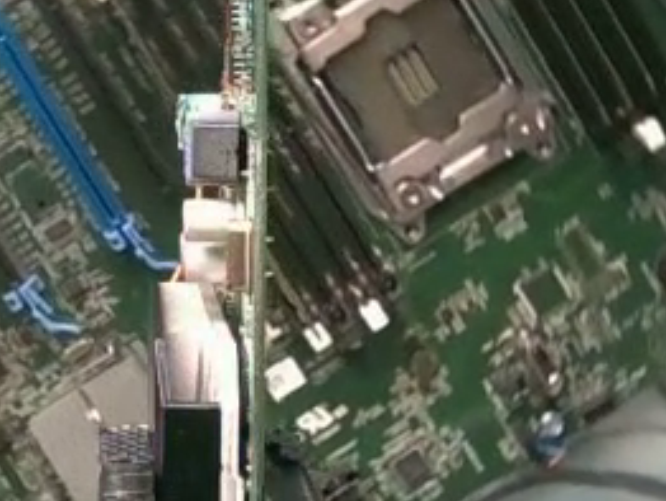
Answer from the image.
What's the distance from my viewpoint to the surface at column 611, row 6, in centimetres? 37.1 centimetres
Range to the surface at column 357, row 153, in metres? 0.358 metres
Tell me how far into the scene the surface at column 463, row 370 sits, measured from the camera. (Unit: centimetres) 38.0 centimetres
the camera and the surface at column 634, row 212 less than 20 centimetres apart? no
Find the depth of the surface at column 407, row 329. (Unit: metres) 0.374 metres
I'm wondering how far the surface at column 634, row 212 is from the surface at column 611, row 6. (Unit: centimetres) 7.5 centimetres
